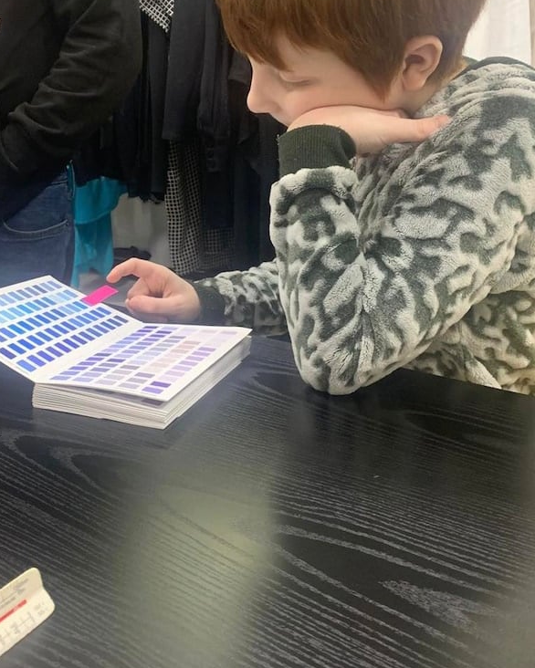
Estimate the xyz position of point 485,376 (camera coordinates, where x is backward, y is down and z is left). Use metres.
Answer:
(-0.68, 0.04, -0.21)

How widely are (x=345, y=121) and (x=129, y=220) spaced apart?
5.76 ft

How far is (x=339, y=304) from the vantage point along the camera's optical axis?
1.88 ft

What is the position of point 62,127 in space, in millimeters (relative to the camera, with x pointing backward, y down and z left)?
(-1196, -357, 354)

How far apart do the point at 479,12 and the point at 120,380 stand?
452 millimetres

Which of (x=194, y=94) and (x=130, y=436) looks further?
(x=194, y=94)

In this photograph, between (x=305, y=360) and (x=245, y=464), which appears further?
(x=305, y=360)

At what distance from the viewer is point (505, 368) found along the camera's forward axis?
69 centimetres

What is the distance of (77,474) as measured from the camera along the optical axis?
19.3 inches

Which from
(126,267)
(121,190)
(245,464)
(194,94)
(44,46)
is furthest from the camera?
(121,190)

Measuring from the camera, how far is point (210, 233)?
1950mm

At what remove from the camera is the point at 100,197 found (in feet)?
6.59

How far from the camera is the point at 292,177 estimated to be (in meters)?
0.60

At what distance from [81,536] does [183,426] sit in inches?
6.1

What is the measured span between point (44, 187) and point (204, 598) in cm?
106

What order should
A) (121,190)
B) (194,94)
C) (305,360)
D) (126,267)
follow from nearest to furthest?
(305,360)
(126,267)
(194,94)
(121,190)

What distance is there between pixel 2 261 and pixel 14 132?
229mm

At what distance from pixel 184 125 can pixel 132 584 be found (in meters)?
1.49

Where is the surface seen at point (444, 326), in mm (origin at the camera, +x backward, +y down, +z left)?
(-584, -7, -147)

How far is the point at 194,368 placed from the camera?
62 cm

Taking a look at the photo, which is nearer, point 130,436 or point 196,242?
point 130,436

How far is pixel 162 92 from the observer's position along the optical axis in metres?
1.75

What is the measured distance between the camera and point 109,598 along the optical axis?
367 millimetres
